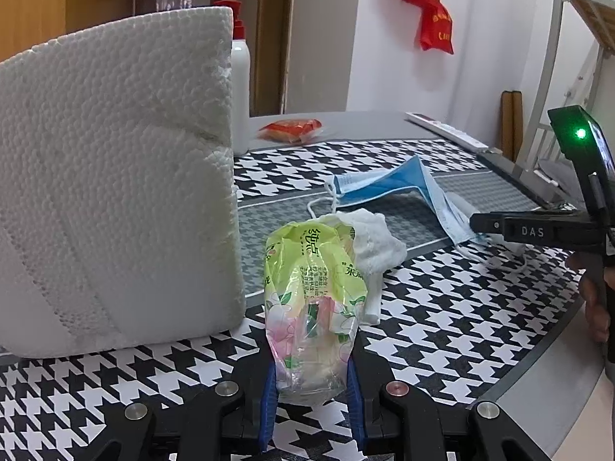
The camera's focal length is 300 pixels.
Cutting the print down the middle and keeping only the left piece, would you still have most of the red bag at pixel (435, 22)? No.
Swinging the camera left or right: which one points it more away from the white foam box at pixel (77, 204)? Right.
To slide the white foam box at pixel (77, 204) to the horizontal centre of the photo, which way should it move, left or right? Right.
